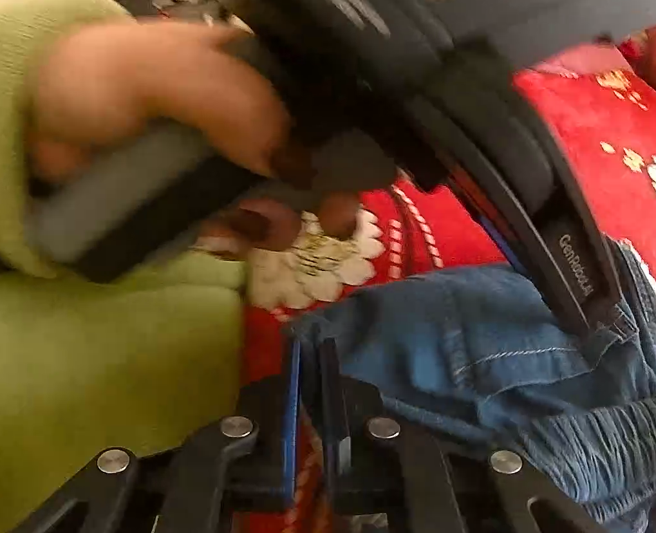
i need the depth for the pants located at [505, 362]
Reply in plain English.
In camera coordinates, the pants located at [505, 362] has a depth of 128 mm.

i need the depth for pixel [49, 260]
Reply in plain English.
In camera coordinates, pixel [49, 260] has a depth of 106 mm.

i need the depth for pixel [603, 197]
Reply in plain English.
In camera coordinates, pixel [603, 197] has a depth of 276 mm.

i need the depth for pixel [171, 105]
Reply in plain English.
In camera coordinates, pixel [171, 105] has a depth of 81 mm.

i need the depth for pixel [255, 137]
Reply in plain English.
In camera coordinates, pixel [255, 137] has a depth of 80 mm.

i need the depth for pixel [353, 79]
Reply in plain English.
In camera coordinates, pixel [353, 79] has a depth of 68 mm.

